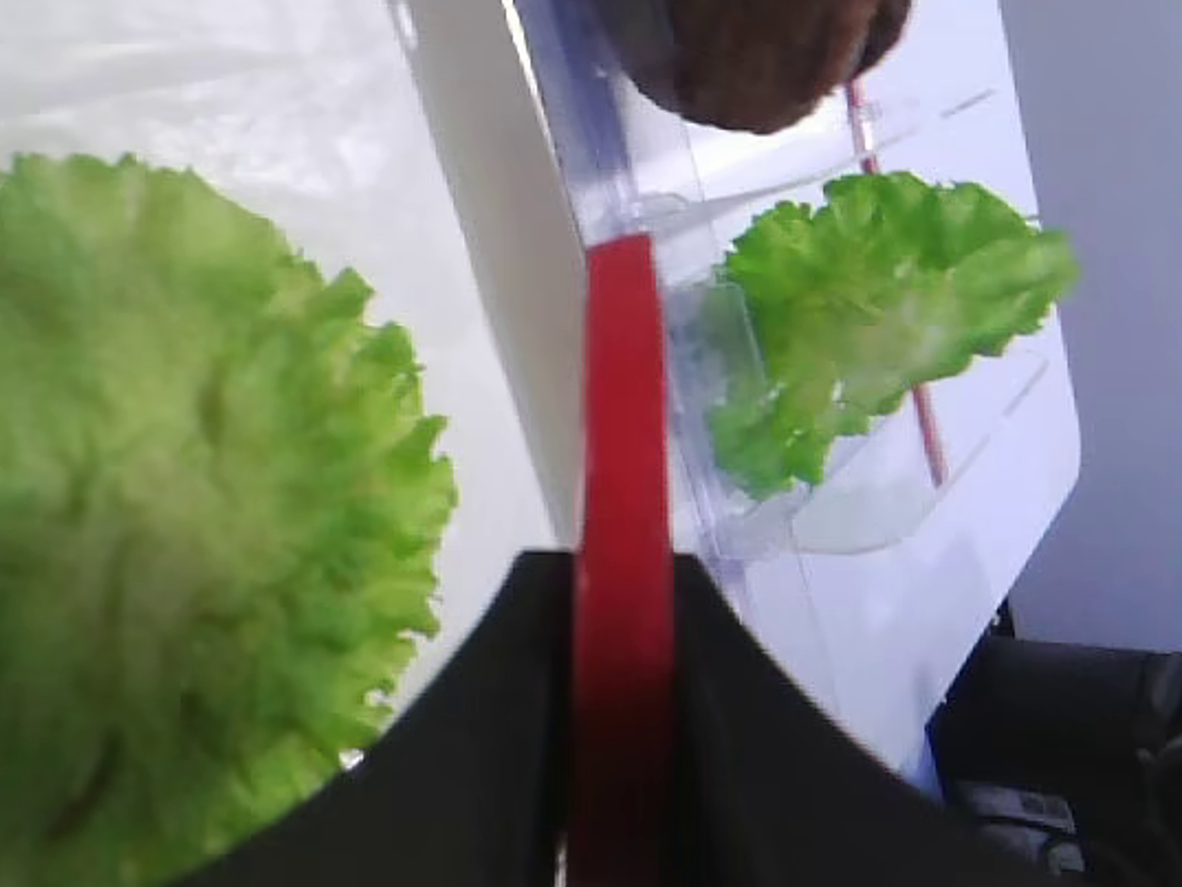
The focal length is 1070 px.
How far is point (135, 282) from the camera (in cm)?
17.7
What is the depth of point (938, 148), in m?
0.500
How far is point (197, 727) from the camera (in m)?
0.178
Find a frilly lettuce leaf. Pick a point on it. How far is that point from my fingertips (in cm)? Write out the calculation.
Where the fingertips would meet: pixel (614, 629), depth ≈ 12.1 cm
Frilly lettuce leaf: pixel (879, 289), depth ≈ 30.5 cm
Ahead = object depth − fingertip depth = 30.5 − 12.1 = 18.4 cm
Right of the fingertips ≈ 7.6 cm
Down from the fingertips ≈ -5.4 cm
Distance = √(ahead² + right² + down²) = √(18.4² + 7.6² + (-5.4)²) = 20.6 cm
